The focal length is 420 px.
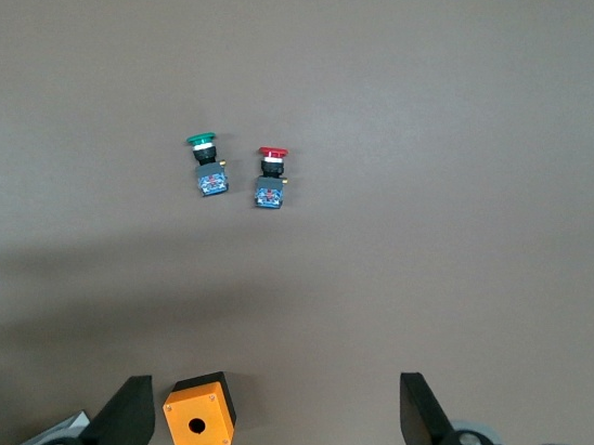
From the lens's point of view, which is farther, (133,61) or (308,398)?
(308,398)

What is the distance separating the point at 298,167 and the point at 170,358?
32.9cm

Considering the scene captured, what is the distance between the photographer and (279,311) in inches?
23.39

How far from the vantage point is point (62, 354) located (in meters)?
0.60

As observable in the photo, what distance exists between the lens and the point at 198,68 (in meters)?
0.55

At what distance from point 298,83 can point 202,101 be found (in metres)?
0.13

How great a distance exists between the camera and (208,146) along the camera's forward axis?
54.4 centimetres

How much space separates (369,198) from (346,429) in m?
0.35

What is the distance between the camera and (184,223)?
578mm

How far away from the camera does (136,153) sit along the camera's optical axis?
0.57m

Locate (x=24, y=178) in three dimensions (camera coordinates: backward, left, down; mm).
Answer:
(-569, 367, -60)

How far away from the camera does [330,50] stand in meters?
0.55

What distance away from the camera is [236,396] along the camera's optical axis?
61.0 cm

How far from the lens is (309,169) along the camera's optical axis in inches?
22.45

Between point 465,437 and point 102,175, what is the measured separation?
568 millimetres

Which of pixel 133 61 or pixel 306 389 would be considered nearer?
pixel 133 61

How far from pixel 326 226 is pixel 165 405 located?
0.32m

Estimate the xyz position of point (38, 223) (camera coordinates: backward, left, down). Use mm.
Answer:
(-576, 354, 2)

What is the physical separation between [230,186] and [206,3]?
0.776 feet

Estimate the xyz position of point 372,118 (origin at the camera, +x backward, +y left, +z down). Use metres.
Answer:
(-0.562, -0.101, -0.139)

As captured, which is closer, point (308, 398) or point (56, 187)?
point (56, 187)
